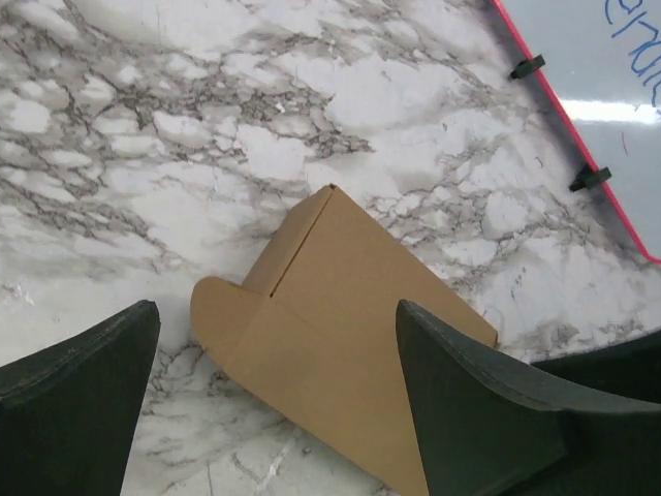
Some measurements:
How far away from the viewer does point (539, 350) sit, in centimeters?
45.4 centimeters
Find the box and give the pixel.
(352, 342)
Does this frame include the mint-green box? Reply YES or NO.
NO
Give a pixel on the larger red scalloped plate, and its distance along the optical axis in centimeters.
Not in the image
